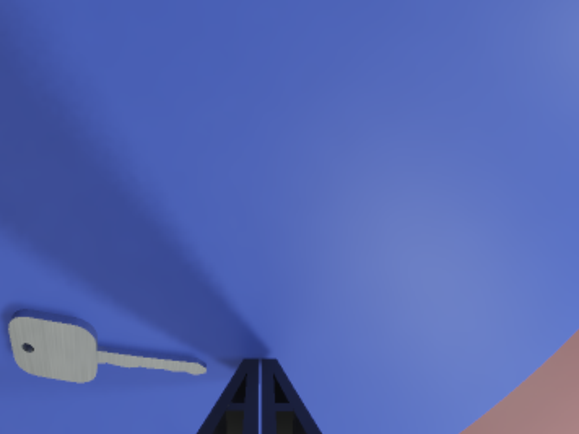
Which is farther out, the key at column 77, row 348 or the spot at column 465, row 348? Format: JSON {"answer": "spot at column 465, row 348"}
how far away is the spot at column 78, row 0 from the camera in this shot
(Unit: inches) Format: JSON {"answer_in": 2.4}
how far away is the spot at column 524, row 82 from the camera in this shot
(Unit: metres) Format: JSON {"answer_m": 0.088}
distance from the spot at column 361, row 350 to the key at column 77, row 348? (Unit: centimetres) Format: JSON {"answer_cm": 8.7}
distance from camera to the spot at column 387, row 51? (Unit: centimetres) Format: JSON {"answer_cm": 7.9}
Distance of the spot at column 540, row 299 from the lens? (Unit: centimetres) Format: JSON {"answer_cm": 13.6}
